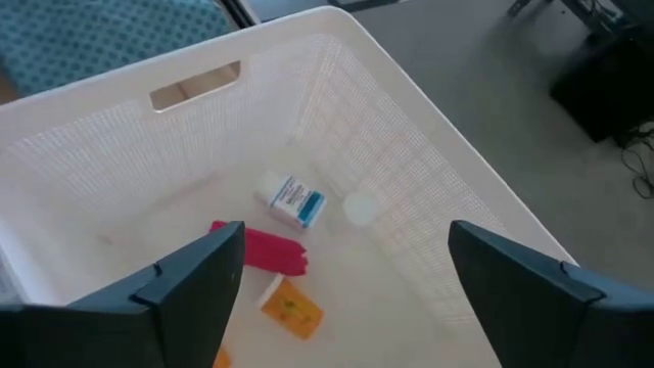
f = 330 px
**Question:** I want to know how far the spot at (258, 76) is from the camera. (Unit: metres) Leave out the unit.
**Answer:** 0.313

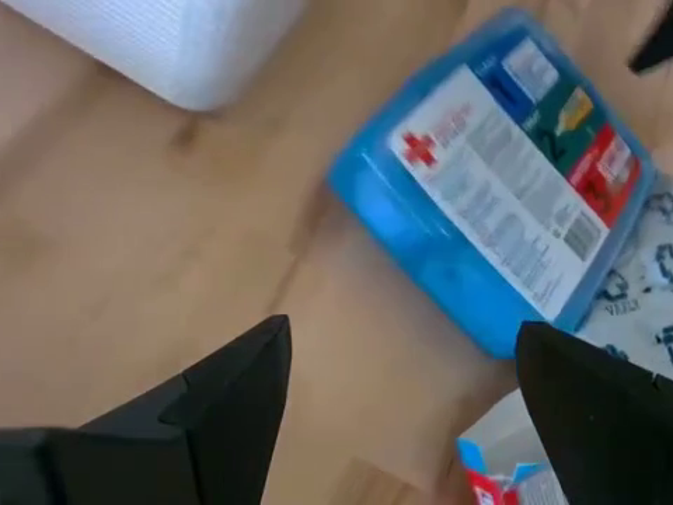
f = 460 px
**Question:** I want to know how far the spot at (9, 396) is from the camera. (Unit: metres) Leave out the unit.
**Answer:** 0.155

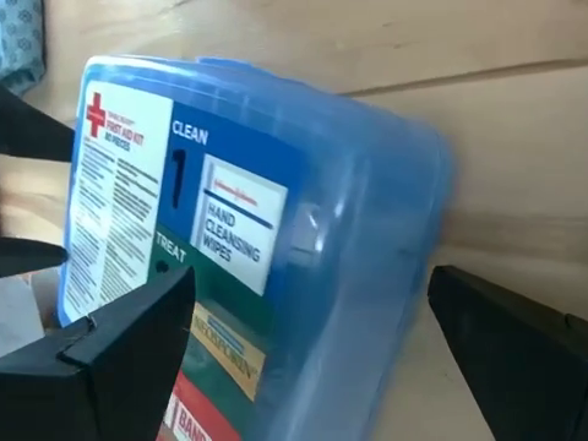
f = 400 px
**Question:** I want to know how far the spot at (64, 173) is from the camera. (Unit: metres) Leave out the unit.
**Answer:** 0.258

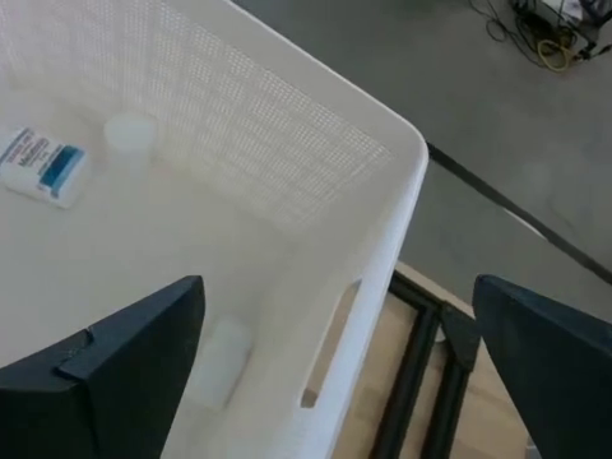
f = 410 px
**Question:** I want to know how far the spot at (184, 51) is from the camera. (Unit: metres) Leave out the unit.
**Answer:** 0.300

